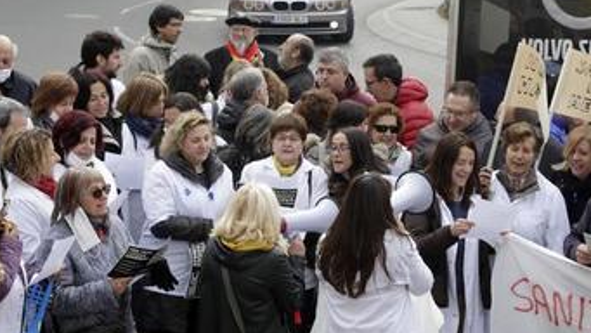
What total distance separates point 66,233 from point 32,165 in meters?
0.53

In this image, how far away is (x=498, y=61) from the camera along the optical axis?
1201 cm

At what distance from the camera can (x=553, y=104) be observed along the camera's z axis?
9.37 metres

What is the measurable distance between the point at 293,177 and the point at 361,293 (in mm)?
1942

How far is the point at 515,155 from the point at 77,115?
236 cm

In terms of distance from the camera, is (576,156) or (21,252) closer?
(21,252)

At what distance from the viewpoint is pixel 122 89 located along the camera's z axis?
36.9 feet

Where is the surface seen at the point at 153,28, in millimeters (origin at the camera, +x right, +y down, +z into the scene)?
(-1079, -1046, 12227)

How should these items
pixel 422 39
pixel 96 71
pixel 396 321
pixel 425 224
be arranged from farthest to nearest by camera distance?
pixel 422 39, pixel 96 71, pixel 425 224, pixel 396 321

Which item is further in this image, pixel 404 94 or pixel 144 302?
pixel 404 94

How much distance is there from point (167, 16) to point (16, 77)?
141 centimetres

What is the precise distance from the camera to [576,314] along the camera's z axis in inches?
301

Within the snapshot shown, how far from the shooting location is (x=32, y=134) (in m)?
7.87

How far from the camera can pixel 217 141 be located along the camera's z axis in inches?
392

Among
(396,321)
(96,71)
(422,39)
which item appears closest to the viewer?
(396,321)

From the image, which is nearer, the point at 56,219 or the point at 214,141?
the point at 56,219

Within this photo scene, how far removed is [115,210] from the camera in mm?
8174

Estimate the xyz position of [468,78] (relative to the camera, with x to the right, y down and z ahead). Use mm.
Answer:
(1317, -665, 12151)

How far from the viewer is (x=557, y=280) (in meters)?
7.75

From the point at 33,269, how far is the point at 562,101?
11.4 ft

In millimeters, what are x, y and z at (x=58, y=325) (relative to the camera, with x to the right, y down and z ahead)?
(-1101, 736, 7445)

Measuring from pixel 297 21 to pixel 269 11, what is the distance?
52 cm

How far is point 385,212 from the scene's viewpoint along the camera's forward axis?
7.00 m
